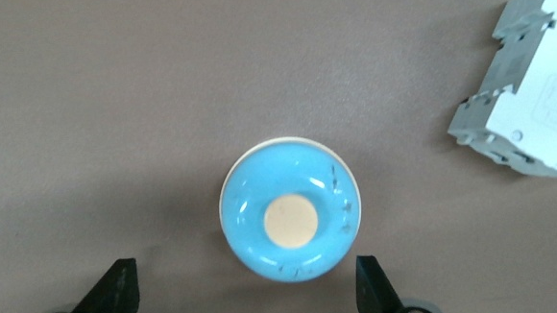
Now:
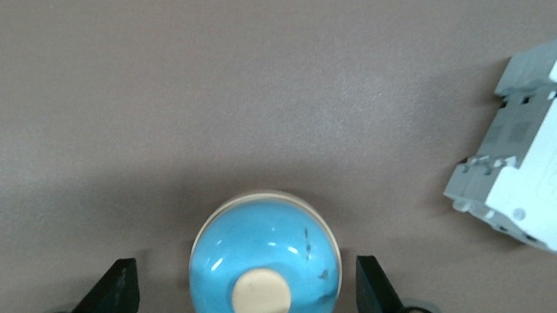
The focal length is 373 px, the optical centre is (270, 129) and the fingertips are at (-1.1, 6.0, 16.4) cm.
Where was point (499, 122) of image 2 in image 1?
[497, 61]
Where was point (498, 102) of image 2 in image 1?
[496, 44]
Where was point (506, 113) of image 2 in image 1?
[503, 53]
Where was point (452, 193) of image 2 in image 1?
[455, 128]
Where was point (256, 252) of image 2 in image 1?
[284, 182]
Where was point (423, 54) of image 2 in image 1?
[423, 3]
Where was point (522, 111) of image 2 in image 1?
[518, 47]
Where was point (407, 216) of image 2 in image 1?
[415, 153]
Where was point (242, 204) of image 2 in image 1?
[262, 148]
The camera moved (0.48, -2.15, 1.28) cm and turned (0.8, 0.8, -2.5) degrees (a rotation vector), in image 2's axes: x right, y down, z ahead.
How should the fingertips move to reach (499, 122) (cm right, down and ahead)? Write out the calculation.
Same point in image 1: (497, 61)
Lens distortion: small
Without the rotation = (497, 61) rotated by (-0.8, -0.8, 2.5) degrees = (492, 77)
Parallax in y = 77 - 122 = -45 px
Pixels from centre = 77 - 129 = -52 px
Depth = (focal length · move down - pixels from centre · move ahead) / parallax = (373 · (-2.15) - (-52) · 1.28) / (-45) = (-801.95 - (-66.56)) / (-45) = -735.39 / (-45) = 16.3 cm
Right of the camera = (x - centre x) · depth / focal length = (499 - 270) · 16.3 / 373 = 10.0 cm
Down from the camera = (y - centre y) · depth / focal length = (122 - 129) · 16.3 / 373 = -0.3 cm
Offset = (right, down, depth) - fingertips = (10.0, -0.3, 16.3) - (-1.1, 6.0, 16.4) = (11.1, -6.3, -0.1) cm
If I closed now, would that point be between the fingertips? no
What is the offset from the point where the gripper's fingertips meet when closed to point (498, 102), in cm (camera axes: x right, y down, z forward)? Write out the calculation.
Same point in image 1: (496, 44)
Lens distortion: small
Without the rotation = (496, 44) rotated by (-0.8, -0.8, 2.5) degrees = (492, 60)
Parallax in y = 60 - 102 = -42 px
Pixels from centre = 60 - 129 = -69 px
Depth = (focal length · move down - pixels from centre · move ahead) / parallax = (373 · (-2.15) - (-69) · 1.28) / (-42) = (-801.95 - (-88.32)) / (-42) = -713.63 / (-42) = 17.0 cm
Right of the camera = (x - centre x) · depth / focal length = (498 - 270) · 17.0 / 373 = 10.4 cm
Down from the camera = (y - centre y) · depth / focal length = (102 - 129) · 17.0 / 373 = -1.2 cm
Offset = (right, down, depth) - fingertips = (10.4, -1.2, 17.0) - (-1.1, 6.0, 16.4) = (11.5, -7.2, 0.6) cm
If I closed now, would that point be between the fingertips? no
